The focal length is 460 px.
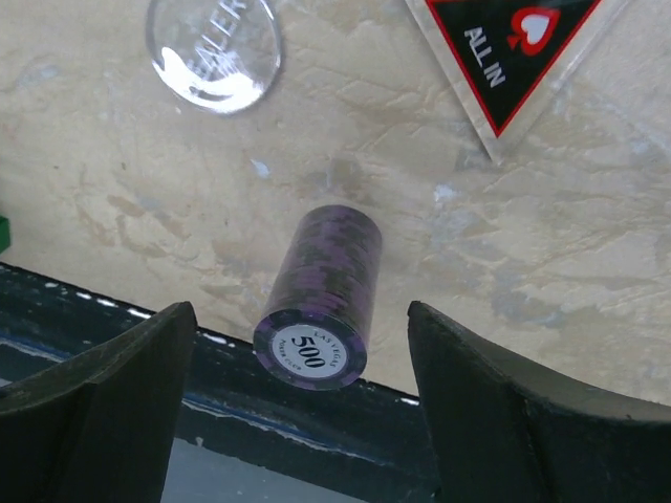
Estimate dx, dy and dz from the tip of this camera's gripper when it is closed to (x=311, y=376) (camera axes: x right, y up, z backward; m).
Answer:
(0.004, -0.017, -0.016)

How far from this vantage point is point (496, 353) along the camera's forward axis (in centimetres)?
10.3

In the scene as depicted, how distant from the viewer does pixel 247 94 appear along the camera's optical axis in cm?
17.5

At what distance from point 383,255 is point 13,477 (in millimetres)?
170

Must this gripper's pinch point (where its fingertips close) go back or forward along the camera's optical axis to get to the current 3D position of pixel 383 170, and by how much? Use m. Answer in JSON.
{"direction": "forward", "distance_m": 0.039}

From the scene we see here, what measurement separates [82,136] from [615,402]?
0.213 metres

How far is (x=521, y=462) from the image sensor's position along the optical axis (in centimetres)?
7.7

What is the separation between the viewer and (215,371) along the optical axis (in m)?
0.269

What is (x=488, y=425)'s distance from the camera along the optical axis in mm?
90

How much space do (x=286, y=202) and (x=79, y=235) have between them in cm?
11.7

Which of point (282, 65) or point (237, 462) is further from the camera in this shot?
point (237, 462)

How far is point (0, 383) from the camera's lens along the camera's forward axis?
310 millimetres

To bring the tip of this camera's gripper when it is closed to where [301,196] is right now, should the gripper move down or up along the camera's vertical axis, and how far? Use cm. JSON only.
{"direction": "up", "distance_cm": 5.2}

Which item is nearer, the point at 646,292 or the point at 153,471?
the point at 153,471

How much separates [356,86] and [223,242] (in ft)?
0.319

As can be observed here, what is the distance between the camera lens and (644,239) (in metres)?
0.187

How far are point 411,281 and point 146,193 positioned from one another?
13.1 centimetres

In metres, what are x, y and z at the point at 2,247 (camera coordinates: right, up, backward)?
(-0.181, 0.002, -0.233)

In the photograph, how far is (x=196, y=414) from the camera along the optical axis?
291 millimetres

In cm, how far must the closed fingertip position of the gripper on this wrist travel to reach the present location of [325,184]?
7.3

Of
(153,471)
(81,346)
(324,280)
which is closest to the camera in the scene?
(153,471)

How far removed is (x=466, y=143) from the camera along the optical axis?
175 mm

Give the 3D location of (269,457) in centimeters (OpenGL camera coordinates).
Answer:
(-4.5, -14.2, -30.8)

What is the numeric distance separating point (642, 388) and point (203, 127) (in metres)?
0.242

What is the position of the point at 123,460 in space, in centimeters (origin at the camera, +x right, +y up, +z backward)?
(-4.2, -4.1, -8.6)

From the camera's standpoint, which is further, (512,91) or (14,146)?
(14,146)

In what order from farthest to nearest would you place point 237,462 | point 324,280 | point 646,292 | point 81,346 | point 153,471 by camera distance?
point 237,462 → point 81,346 → point 646,292 → point 324,280 → point 153,471
